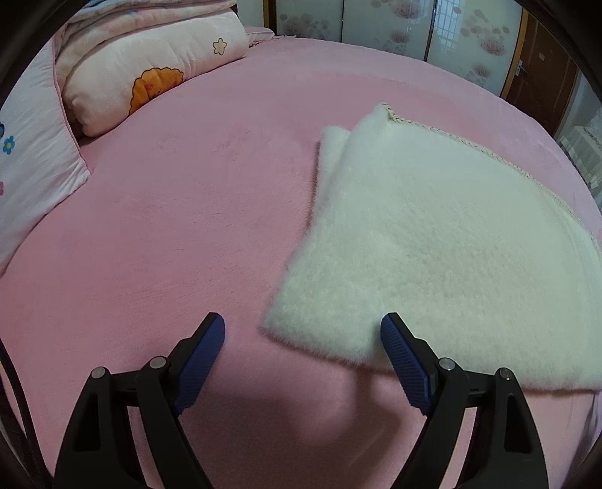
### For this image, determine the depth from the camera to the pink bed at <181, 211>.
6.7 inches

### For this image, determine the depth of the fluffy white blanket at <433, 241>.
5.3 inches

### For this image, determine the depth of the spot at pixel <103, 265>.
5.5 inches

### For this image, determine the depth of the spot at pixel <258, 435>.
3.6 inches

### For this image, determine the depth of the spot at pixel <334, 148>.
7.8 inches

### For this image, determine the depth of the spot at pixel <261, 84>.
13.5 inches

